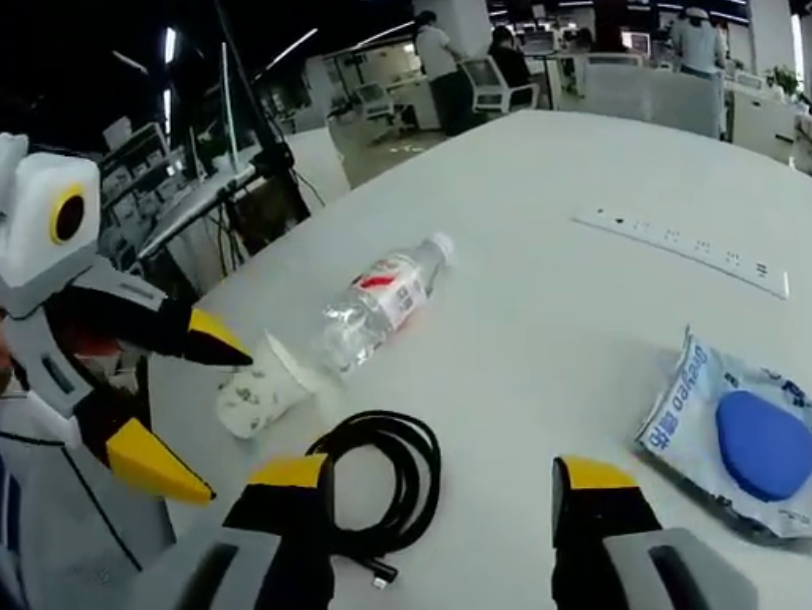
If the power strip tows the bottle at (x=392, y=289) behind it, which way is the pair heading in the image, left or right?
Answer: right
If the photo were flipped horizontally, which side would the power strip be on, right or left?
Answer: left
